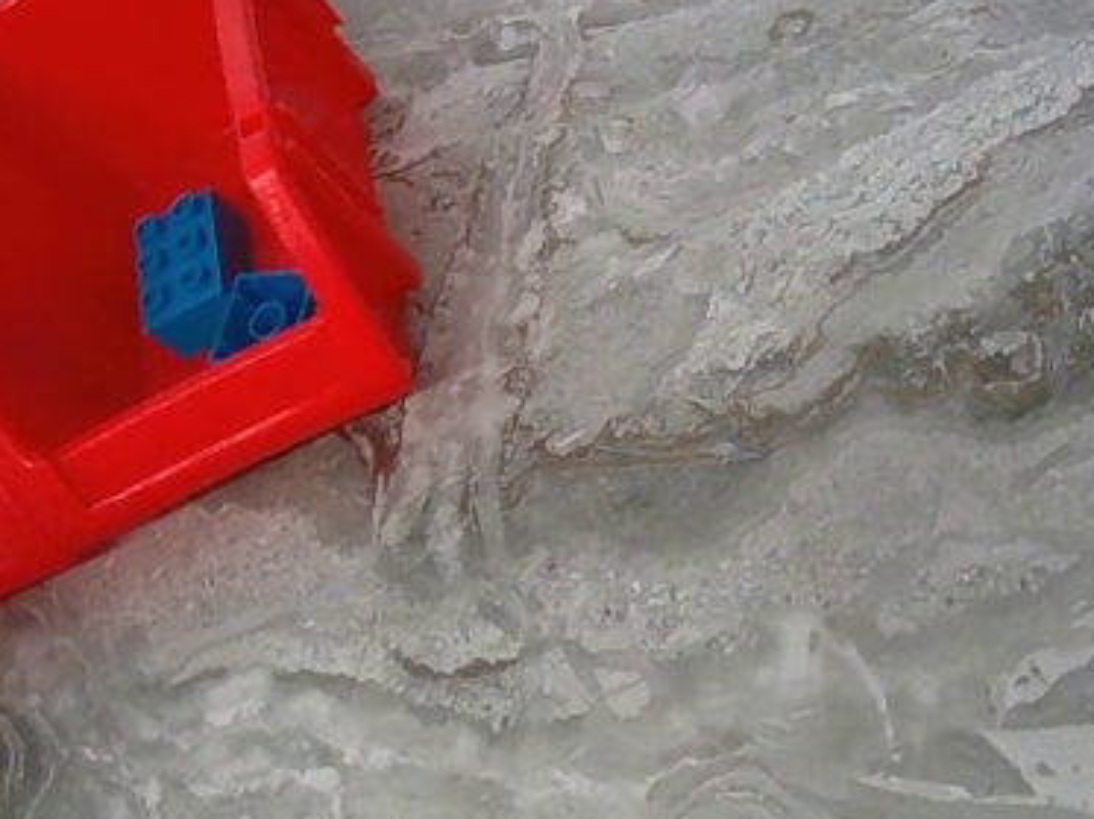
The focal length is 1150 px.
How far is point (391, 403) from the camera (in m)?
0.352
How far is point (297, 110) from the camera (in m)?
0.322
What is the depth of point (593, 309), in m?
0.337
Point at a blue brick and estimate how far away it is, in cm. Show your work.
Position in the image: (195, 248)
Opposite edges: (192, 195), (192, 356)
Size in the image = 356 - 195 = 161 px
True size ≈ 5.4 cm
Distance = focal length * true size / size in the image = 1150 * 5.4 / 161 = 38.6 cm
